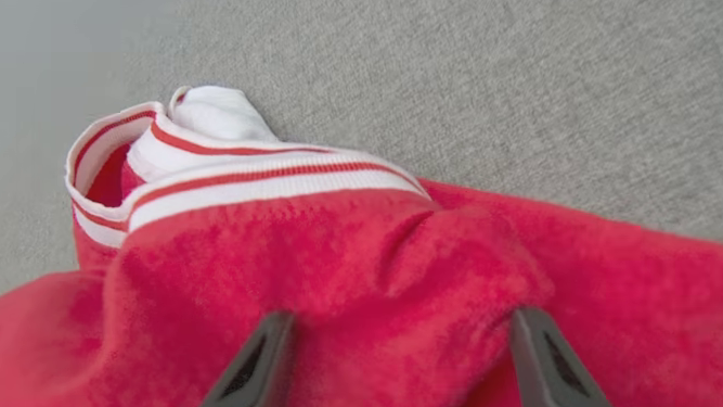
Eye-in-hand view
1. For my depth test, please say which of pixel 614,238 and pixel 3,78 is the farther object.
pixel 3,78
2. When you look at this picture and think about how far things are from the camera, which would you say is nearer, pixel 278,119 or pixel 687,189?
pixel 687,189
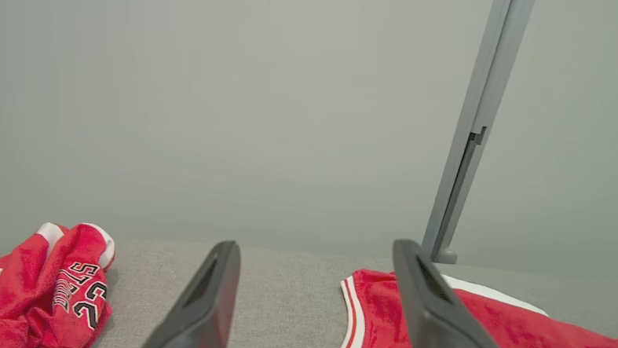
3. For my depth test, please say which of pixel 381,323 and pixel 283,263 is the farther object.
pixel 283,263
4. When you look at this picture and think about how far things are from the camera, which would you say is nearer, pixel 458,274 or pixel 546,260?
pixel 458,274
